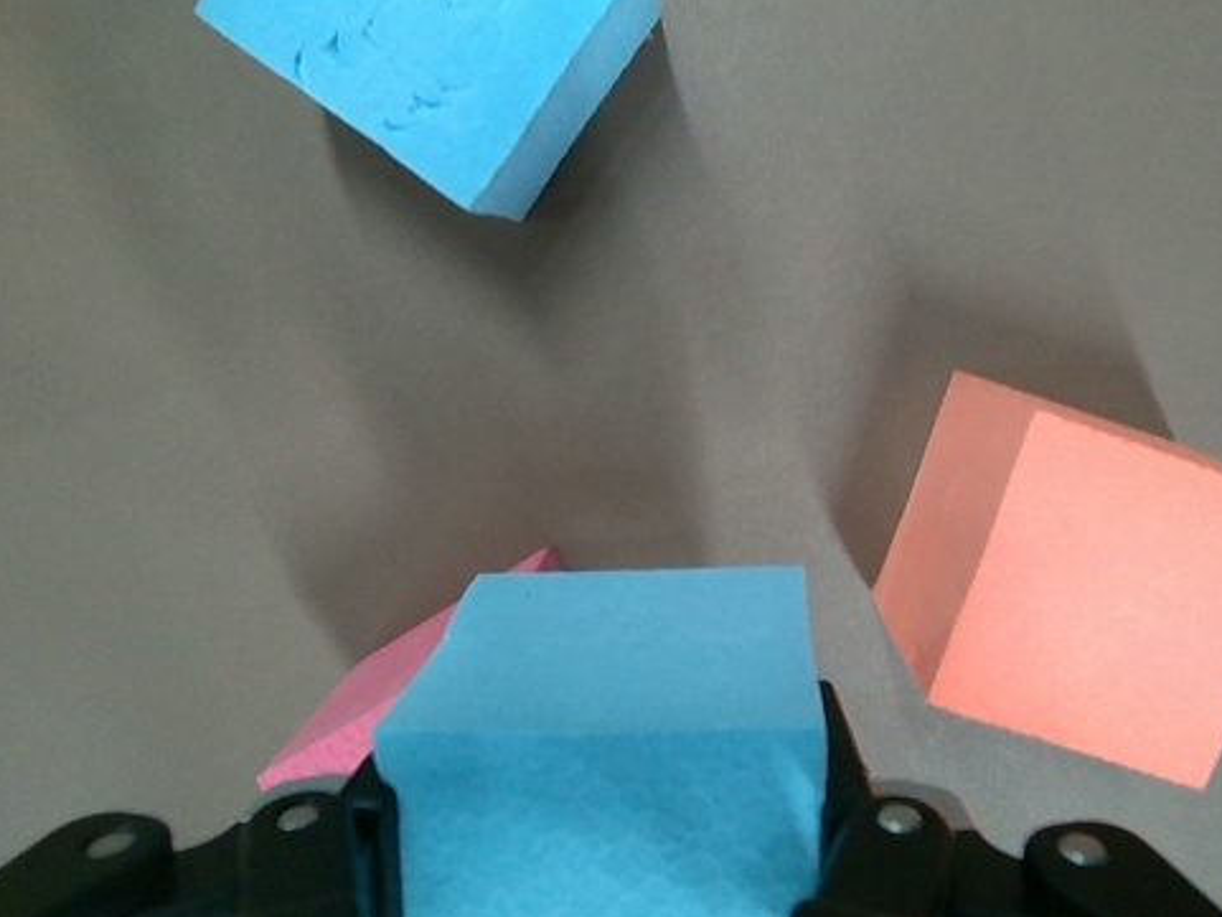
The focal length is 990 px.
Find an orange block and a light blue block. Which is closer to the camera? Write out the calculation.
Orange block: pixel (1101, 572), depth ≈ 18.8 cm
Light blue block: pixel (600, 750), depth ≈ 11.9 cm
Depths: 11.9 < 18.8
Closer to the camera: light blue block
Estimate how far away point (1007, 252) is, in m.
0.240
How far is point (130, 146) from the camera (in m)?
0.238
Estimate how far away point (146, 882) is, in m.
0.106
